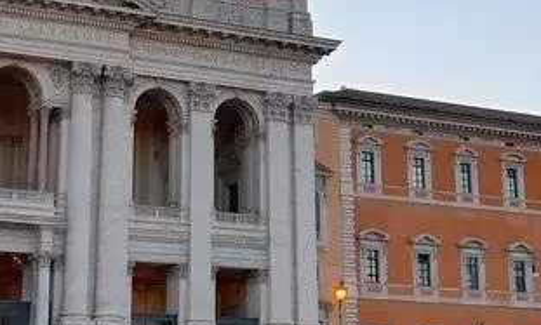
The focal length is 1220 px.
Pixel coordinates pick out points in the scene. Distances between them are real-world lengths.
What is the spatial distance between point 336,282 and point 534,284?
981 centimetres

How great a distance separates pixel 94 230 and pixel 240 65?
327 inches

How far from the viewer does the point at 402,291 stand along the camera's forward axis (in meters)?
47.4

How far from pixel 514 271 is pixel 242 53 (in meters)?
15.5

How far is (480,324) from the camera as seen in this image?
48.8 meters

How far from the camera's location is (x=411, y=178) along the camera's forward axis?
48826 millimetres

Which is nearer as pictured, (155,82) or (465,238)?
(155,82)

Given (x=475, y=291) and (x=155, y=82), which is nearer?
(x=155, y=82)

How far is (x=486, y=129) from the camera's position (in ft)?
166

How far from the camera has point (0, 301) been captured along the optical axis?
37.9 metres

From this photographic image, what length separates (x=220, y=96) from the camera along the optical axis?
42.3m

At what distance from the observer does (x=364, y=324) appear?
152 feet

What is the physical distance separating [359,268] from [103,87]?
1294cm

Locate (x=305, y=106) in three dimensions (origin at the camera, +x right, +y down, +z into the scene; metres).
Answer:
(1.24, -2.00, 43.71)

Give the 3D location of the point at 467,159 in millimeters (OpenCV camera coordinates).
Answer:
(8024, -156, 50296)

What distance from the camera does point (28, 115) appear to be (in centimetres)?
4112

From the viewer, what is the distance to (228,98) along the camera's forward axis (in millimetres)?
42548

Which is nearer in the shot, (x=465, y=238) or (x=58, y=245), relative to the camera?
(x=58, y=245)

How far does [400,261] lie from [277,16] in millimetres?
10963

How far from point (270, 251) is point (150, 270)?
169 inches

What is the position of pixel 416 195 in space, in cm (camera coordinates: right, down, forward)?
(579, 130, 4881)
